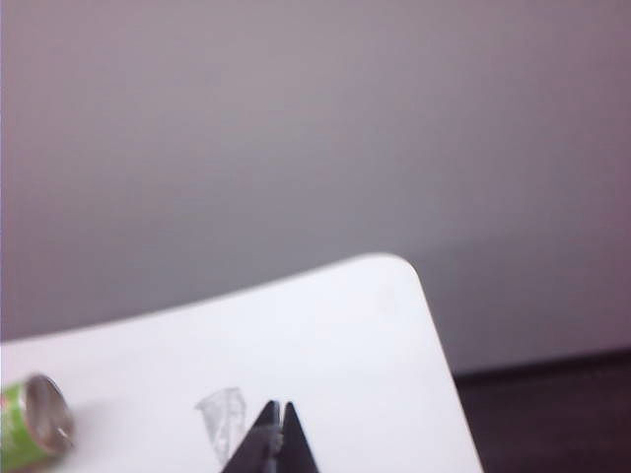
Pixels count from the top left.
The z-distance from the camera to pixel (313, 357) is 40 centimeters.
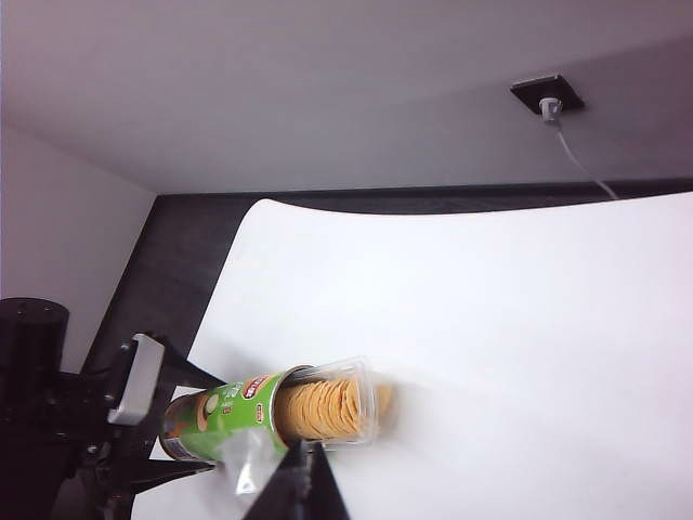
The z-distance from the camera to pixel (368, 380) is 37 centimeters.
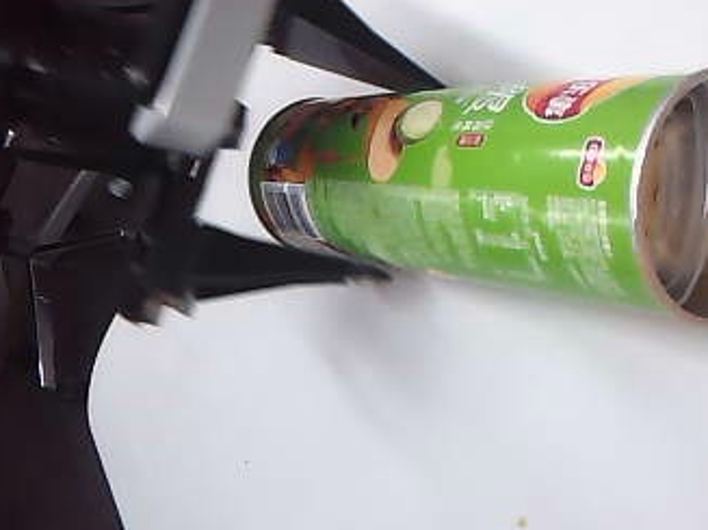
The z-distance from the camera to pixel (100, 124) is 36 centimeters.
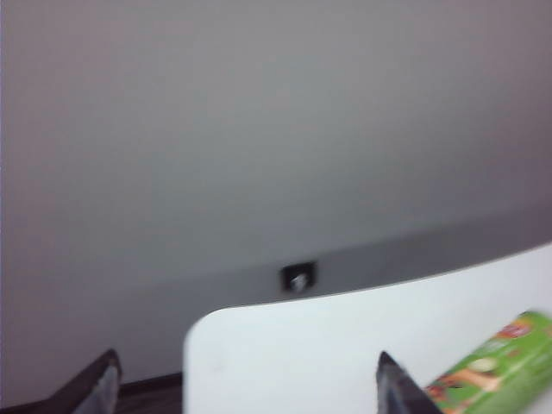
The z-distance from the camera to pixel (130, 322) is 100 centimeters.
